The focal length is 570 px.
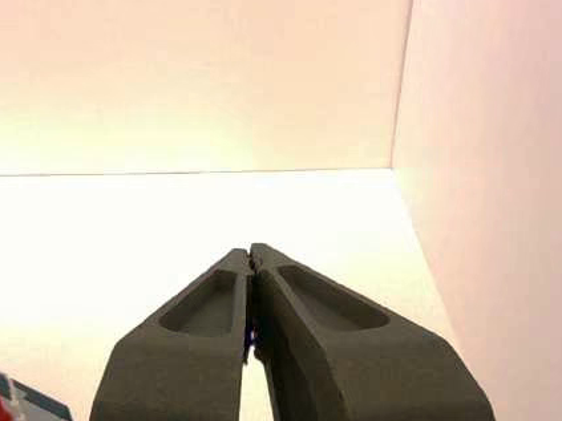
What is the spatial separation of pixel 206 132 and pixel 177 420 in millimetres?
748

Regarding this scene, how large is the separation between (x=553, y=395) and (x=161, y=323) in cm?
46.0

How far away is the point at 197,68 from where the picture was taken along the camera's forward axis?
2.428ft

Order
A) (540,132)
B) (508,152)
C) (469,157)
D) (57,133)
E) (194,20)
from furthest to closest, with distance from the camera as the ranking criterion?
(57,133) → (194,20) → (469,157) → (508,152) → (540,132)

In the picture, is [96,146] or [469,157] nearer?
[469,157]

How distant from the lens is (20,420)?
0.414m

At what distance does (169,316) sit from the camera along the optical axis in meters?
0.093

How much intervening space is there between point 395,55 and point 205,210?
327 mm

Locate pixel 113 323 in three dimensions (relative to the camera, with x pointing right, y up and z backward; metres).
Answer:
(-0.182, -0.122, -0.606)

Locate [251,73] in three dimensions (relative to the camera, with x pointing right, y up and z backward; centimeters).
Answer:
(-4.0, 18.5, -75.2)

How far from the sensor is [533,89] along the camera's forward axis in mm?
465

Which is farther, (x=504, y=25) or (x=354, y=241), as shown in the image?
(x=354, y=241)

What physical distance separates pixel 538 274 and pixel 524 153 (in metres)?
0.098

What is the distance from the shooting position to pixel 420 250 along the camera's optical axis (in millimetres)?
718

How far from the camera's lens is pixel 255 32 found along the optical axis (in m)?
0.719

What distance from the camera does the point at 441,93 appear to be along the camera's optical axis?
0.645 meters

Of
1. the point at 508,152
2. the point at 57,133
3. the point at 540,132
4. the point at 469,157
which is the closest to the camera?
the point at 540,132

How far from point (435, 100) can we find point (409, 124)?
0.290 feet

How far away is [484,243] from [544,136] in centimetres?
14.3

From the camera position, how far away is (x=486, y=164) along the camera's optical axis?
0.554m

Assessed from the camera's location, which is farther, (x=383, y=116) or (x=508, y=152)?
(x=383, y=116)

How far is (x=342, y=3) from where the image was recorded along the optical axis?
0.706 metres

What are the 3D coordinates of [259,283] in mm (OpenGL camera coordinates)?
(-5, -15, -120)
